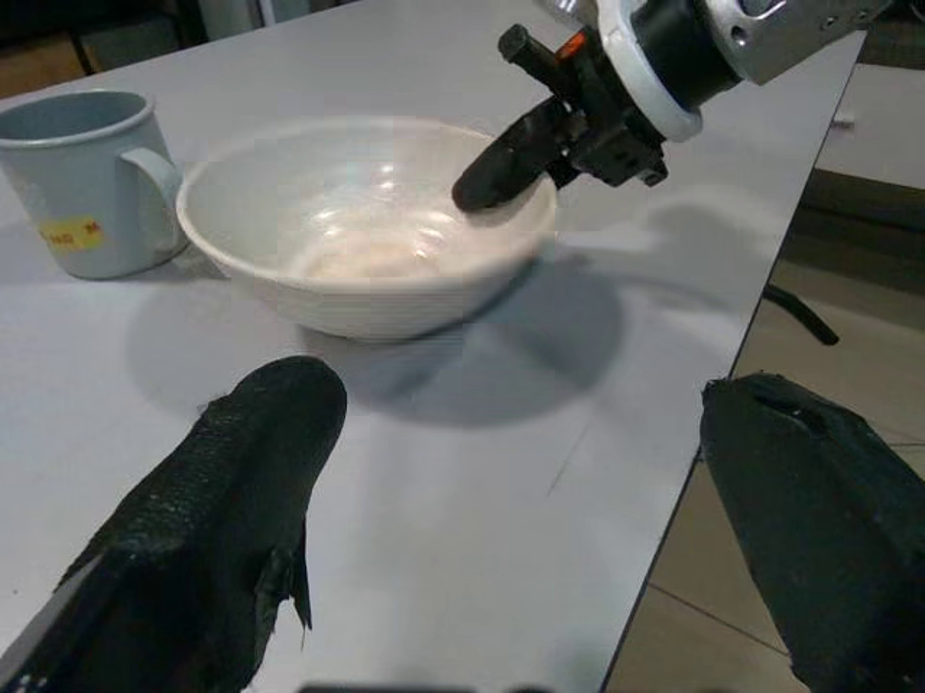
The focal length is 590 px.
Query: Width across the round white ceramic bowl at pixel [333, 217], please.
Result: 0.150 m
